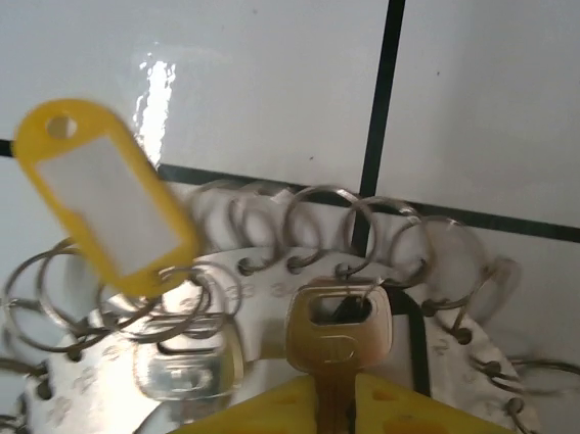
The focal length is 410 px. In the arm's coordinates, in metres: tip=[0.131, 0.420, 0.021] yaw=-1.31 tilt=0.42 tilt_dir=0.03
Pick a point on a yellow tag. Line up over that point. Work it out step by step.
Yellow tag: pixel (107, 195)
Going straight down, the gripper lands at: (332, 384)
Gap right in the image ≈ -0.052 m
Gap up in the image ≈ 0.048 m
Image right, in the arm's axes = (cos(yaw), sin(yaw)) = (cos(-1.31), sin(-1.31)) = (0.258, -0.966)
Image up, in the arm's axes = (-sin(yaw), cos(yaw)) = (0.966, 0.258)
Move = gap right · image right + gap up · image up = -0.052 · (0.258, -0.966) + 0.048 · (0.966, 0.258) = (0.033, 0.063) m
New position = tip + move = (0.131, 0.420) + (0.033, 0.063) = (0.164, 0.483) m
Length of the move = √(0.033² + 0.063²) = 0.071 m
Lined up before moving (within 0.02 m)? 0.071 ≥ 0.02, so no
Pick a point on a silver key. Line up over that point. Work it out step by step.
Silver key: pixel (185, 369)
Going straight down, the gripper lands at: (332, 384)
Gap right in the image ≈ -0.037 m
Gap up in the image ≈ 0.006 m
Image right, in the arm's axes = (cos(yaw), sin(yaw)) = (cos(-1.31), sin(-1.31)) = (0.258, -0.966)
Image up, in the arm's axes = (-sin(yaw), cos(yaw)) = (0.966, 0.258)
Move = gap right · image right + gap up · image up = -0.037 · (0.258, -0.966) + 0.006 · (0.966, 0.258) = (-0.004, 0.037) m
New position = tip + move = (0.131, 0.420) + (-0.004, 0.037) = (0.127, 0.457) m
Length of the move = √((-0.004)² + 0.037²) = 0.037 m
Lined up before moving (within 0.02 m)? 0.037 ≥ 0.02, so no
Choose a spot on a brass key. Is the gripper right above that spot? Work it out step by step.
Brass key: pixel (332, 342)
Going straight down, the gripper lands at: (332, 384)
Gap right in the image ≈ -0.001 m
Gap up in the image ≈ 0.014 m
Image right, in the arm's axes = (cos(yaw), sin(yaw)) = (cos(-1.31), sin(-1.31)) = (0.258, -0.966)
Image up, in the arm's axes = (-sin(yaw), cos(yaw)) = (0.966, 0.258)
Move = gap right · image right + gap up · image up = -0.001 · (0.258, -0.966) + 0.014 · (0.966, 0.258) = (0.013, 0.005) m
New position = tip + move = (0.131, 0.420) + (0.013, 0.005) = (0.144, 0.425) m
Length of the move = √(0.013² + 0.005²) = 0.014 m
Lined up (within 0.02 m)? 0.014 < 0.02, so yes
